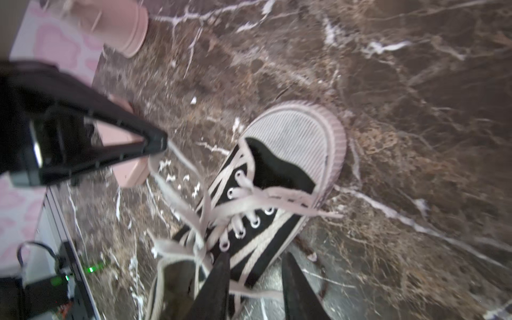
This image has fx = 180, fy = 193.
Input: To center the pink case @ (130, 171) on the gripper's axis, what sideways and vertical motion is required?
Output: 183mm to the left / 45mm down
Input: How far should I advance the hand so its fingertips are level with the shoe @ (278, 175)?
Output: Roughly 63mm
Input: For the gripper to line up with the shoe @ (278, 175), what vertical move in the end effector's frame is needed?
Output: 13mm up
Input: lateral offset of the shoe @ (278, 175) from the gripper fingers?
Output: 20mm to the right
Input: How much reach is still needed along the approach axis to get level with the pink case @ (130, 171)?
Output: Roughly 171mm
